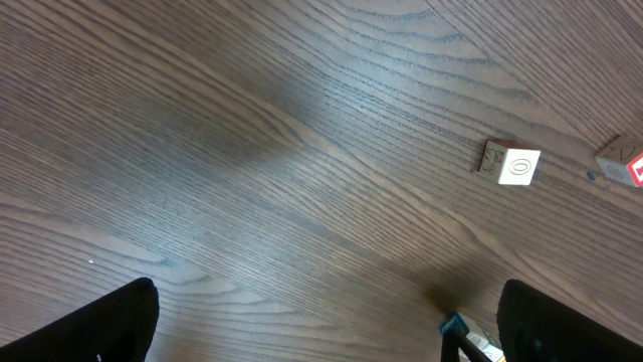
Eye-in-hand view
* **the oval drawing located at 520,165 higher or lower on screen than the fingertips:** higher
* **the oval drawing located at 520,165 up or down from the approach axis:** down
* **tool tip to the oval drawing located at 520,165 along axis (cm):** 17.3
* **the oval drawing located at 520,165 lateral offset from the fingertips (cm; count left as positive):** -16.1
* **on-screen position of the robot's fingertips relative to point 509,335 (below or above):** above
